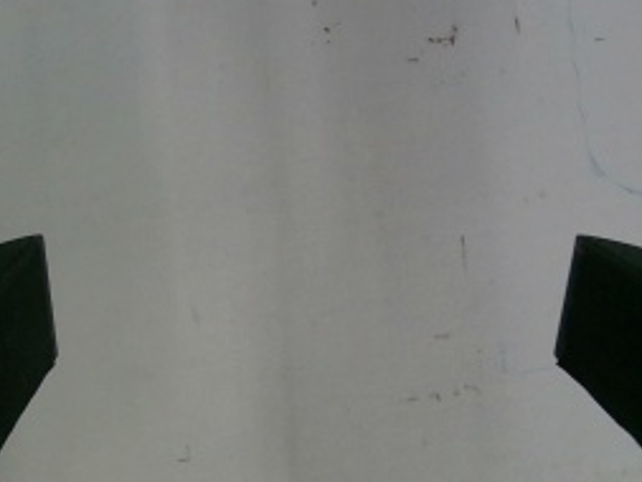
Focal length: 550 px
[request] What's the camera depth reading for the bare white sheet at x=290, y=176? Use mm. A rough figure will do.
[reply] 248 mm
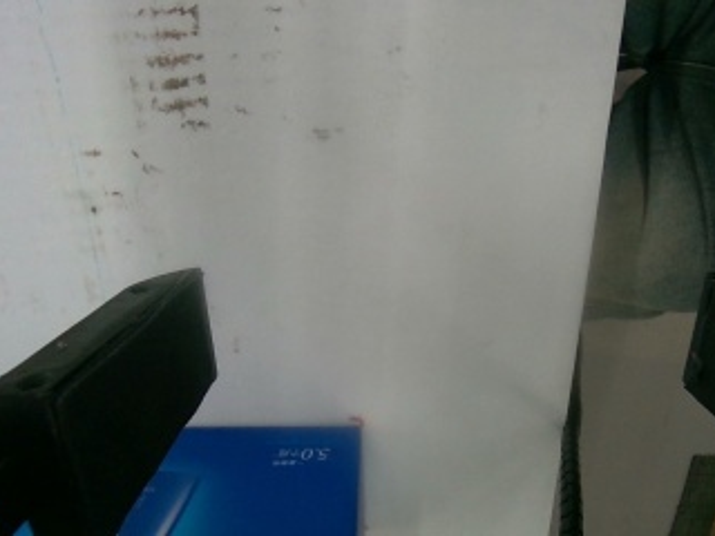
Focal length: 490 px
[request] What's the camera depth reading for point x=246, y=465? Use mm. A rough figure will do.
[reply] 298 mm
